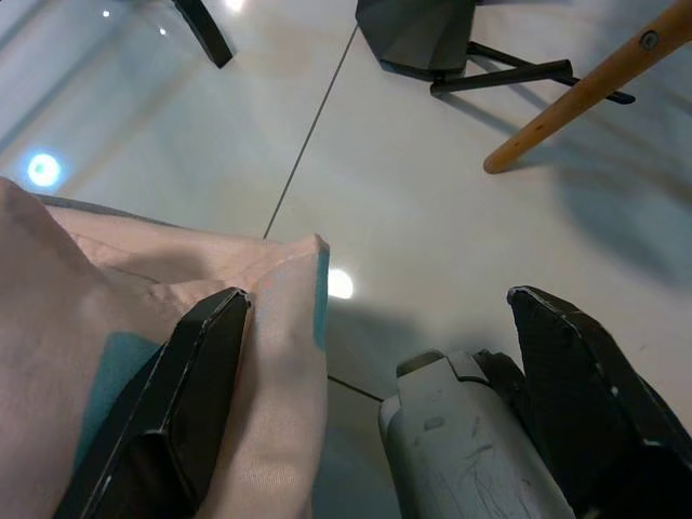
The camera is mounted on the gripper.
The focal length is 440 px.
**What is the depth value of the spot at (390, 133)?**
60.2 centimetres from the camera.

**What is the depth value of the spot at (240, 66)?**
64.4 centimetres from the camera.

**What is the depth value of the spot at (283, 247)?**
12.8 centimetres from the camera.

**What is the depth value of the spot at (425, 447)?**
20.5 centimetres from the camera.

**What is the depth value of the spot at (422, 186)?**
58.3 centimetres from the camera.

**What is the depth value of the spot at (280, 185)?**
60.1 centimetres from the camera.

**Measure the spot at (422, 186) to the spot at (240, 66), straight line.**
roughly 32.2 centimetres

